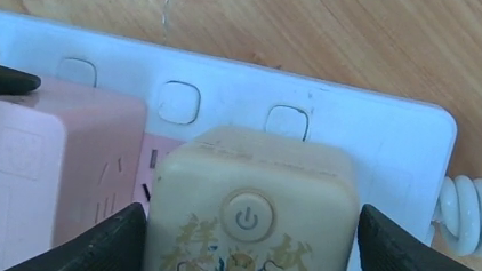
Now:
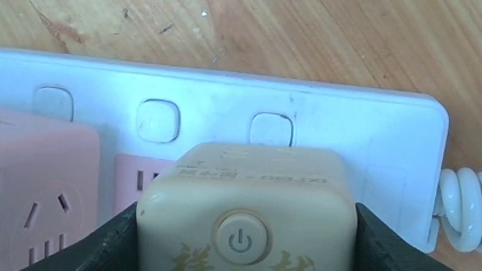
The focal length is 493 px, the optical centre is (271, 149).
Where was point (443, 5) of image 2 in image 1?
out of view
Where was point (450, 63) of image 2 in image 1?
out of view
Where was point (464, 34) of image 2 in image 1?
out of view
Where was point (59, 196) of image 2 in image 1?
moved
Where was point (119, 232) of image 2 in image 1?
on the gripper
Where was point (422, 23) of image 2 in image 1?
out of view
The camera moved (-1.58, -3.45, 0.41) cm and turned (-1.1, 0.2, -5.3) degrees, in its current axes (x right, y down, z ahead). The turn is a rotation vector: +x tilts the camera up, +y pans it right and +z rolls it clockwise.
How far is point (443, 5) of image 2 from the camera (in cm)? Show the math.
Same point in image 1: out of view, so can't triangulate
Estimated depth ~ 18.7 cm
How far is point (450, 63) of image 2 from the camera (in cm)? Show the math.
Same point in image 1: out of view, so can't triangulate
Estimated depth ~ 19.2 cm
